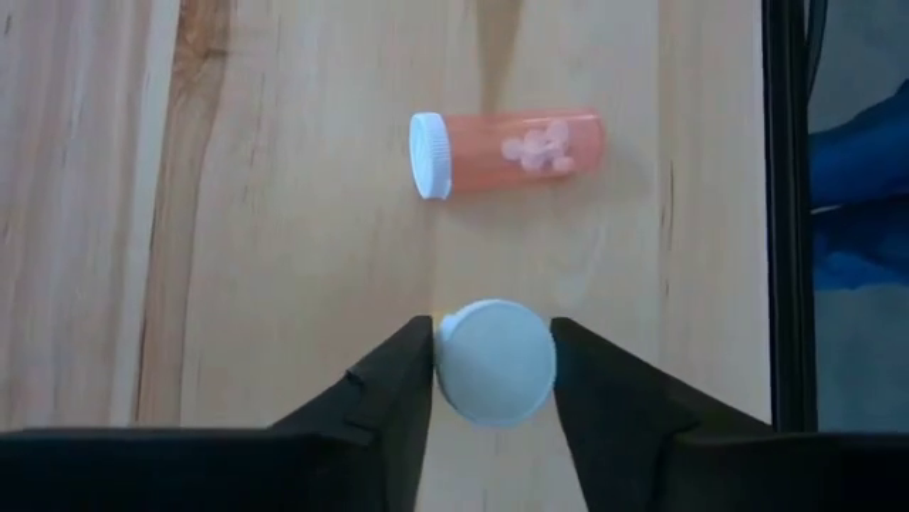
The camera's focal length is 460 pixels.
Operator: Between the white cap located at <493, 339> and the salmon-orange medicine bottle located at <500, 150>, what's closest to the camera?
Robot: the white cap
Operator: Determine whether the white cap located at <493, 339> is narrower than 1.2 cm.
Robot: no
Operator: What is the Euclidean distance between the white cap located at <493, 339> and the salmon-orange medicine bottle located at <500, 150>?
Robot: 8.9 cm
